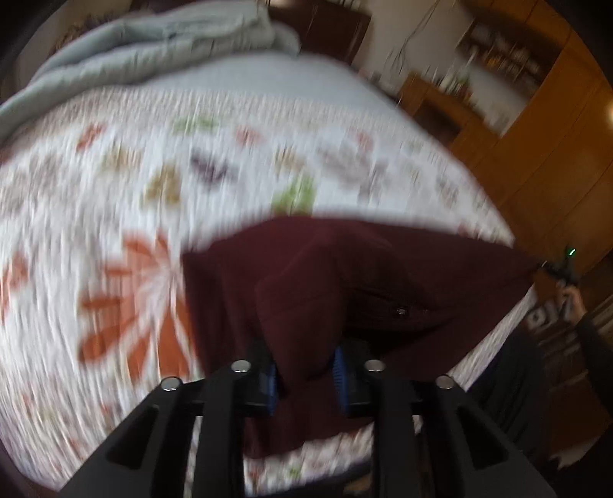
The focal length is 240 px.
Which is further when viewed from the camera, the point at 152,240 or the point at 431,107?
the point at 431,107

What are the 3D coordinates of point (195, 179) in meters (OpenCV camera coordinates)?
(-0.145, -0.107, 0.273)

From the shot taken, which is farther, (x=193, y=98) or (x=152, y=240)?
(x=193, y=98)

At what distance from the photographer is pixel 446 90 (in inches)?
55.81

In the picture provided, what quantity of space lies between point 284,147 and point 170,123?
23.1 centimetres

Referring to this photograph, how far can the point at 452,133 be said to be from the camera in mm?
1580

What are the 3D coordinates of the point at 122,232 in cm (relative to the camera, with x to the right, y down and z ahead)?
(-19.2, -3.0, 19.0)

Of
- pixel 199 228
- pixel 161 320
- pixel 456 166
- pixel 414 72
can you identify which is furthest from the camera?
pixel 414 72

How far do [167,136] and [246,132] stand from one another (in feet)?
0.50

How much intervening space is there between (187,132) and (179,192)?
17.7 centimetres

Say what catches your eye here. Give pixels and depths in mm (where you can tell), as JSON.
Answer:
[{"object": "grey duvet", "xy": [153, 46]}, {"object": "maroon pants", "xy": [402, 279]}, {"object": "white leaf-print quilt", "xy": [114, 191], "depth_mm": 211}]

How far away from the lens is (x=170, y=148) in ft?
0.95

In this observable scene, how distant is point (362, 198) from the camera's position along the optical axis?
36.4 cm

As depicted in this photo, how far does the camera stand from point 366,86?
101.5cm

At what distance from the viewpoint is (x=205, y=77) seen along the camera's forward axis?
20.37 inches

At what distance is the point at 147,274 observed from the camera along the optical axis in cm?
18.0

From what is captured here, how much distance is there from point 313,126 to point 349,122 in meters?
0.14

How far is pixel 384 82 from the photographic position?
157.0 cm
